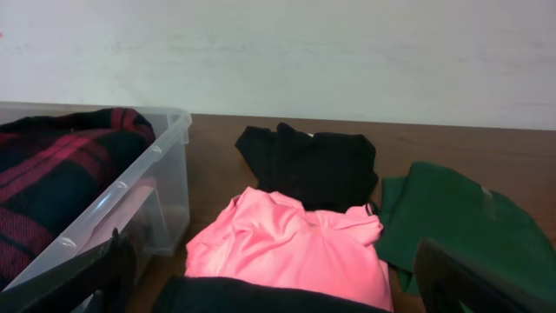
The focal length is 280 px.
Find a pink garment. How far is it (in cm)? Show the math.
Location: (271, 244)
Opposite edges: (205, 229), (377, 258)
Span in the image = √((377 - 205)² + (258 - 229)²) = 174 px
Physical span ≈ 17.2 cm
Distance = focal length × physical span / span in the image = 280 × 17.2 / 174 = 27.7 cm
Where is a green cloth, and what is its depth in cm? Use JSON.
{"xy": [439, 207], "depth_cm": 29.2}
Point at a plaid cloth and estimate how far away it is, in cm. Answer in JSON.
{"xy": [66, 153], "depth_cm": 21.2}
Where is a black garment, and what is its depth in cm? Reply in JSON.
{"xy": [315, 168], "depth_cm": 38.6}
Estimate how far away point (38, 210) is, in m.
0.171
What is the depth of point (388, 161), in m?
0.464
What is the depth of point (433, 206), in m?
0.291
